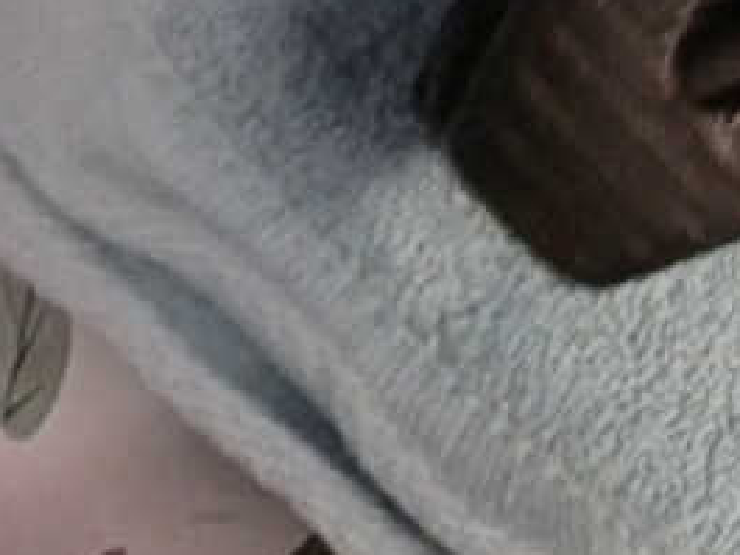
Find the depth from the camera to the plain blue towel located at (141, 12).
90 millimetres

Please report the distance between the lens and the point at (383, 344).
95 millimetres

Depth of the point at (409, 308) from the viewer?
96 millimetres

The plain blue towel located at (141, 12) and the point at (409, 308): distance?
40 millimetres

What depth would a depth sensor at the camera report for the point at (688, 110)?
59 millimetres

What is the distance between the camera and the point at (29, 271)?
87 millimetres

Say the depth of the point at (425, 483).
93 millimetres

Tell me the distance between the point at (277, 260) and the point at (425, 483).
26 millimetres

